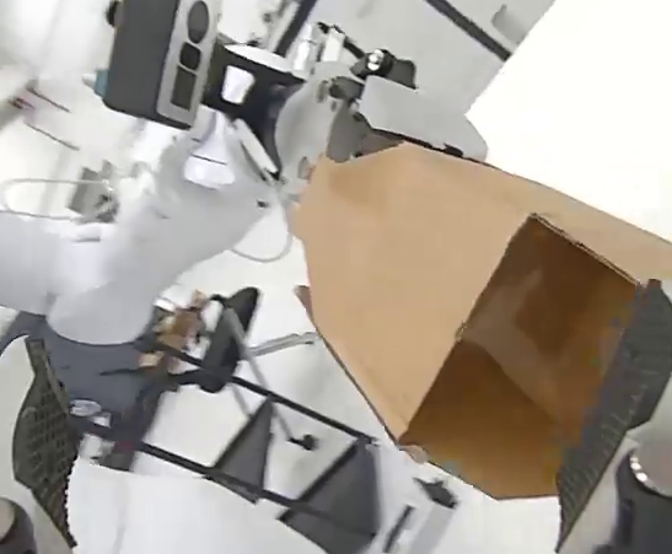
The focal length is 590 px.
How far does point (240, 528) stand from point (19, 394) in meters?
0.352

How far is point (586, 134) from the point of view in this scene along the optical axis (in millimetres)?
498

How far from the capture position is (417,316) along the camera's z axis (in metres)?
0.195

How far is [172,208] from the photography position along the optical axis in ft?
1.529

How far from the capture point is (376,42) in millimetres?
942

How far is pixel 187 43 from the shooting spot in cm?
26.9

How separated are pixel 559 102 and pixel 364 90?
37.9 centimetres

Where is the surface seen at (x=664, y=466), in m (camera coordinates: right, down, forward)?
(0.041, 0.024, 0.072)

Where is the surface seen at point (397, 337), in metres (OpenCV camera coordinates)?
(0.020, 0.021, 0.203)

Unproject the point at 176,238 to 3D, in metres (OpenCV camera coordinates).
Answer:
(-0.134, -0.030, 0.495)

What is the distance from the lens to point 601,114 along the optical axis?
1.617ft

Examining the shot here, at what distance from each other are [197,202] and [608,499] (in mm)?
417

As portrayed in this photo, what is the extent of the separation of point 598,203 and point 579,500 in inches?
15.84

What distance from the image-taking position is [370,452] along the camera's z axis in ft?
5.824

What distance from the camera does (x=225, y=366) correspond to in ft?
6.731

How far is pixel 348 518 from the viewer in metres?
1.660

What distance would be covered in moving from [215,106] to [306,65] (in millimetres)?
58
